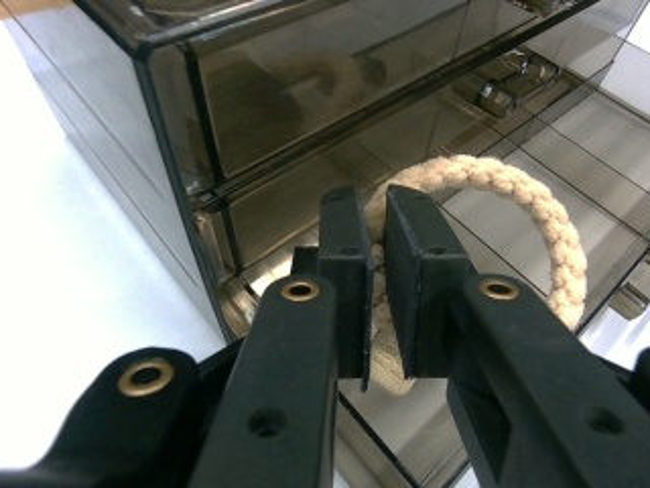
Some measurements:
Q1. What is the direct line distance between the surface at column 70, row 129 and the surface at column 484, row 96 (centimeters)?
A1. 15.0 centimeters

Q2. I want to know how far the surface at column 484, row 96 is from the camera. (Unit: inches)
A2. 5.6 inches

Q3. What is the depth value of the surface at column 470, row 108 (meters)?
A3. 0.143 meters

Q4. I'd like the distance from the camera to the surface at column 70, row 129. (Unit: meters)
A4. 0.167 meters

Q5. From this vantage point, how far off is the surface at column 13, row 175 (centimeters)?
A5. 18.5 centimeters

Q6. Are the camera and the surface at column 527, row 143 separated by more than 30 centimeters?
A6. nope

